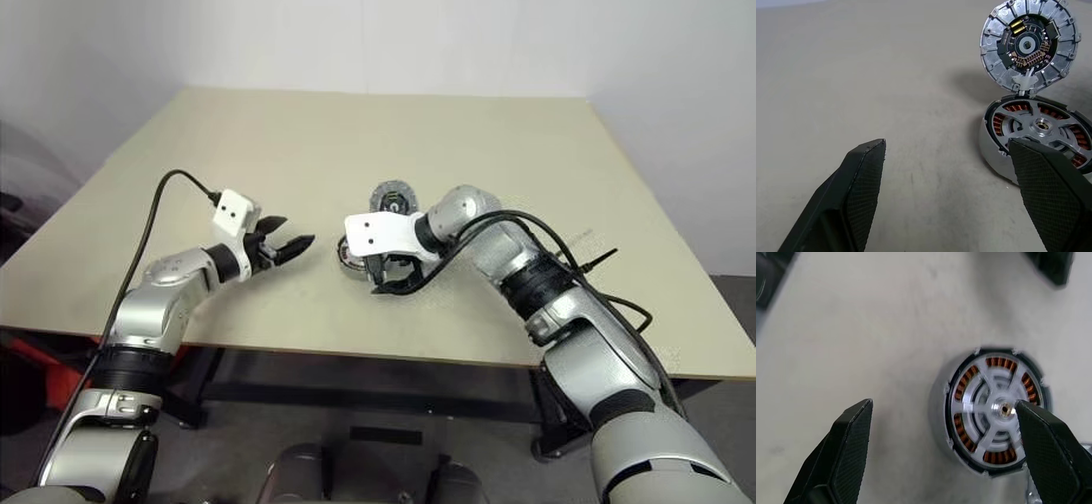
[request] So how far is point (862, 384) from the spoked rotor at (995, 409)?
a: 2 inches
b: 1 inch
c: 3 inches
[reply] c
[request] So how far is point (871, 349) from point (1026, 359)?
a: 3 inches
b: 2 inches
c: 6 inches
d: 4 inches
[reply] d
[request] So how far is point (960, 453) from point (911, 337)?
a: 5 inches
b: 8 inches
c: 2 inches
d: 3 inches
[reply] d
[request] So how far is point (919, 429) from point (924, 476)?
a: 3 inches
b: 2 inches
c: 1 inch
[reply] c
